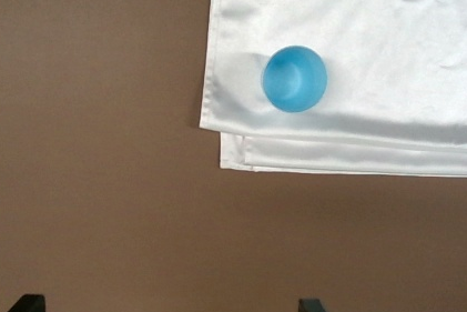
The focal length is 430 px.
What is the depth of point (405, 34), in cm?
55.8
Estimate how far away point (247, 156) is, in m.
0.580
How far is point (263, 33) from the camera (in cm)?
56.0
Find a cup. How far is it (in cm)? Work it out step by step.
Location: (294, 79)
Endpoints: (276, 107), (313, 51)
Apparent size = √((313 - 276)² + (107 - 51)²) = 67 px
Real size ≈ 7.6 cm
Depth = focal length × real size / apparent size = 430 × 7.6 / 67 = 48.8 cm
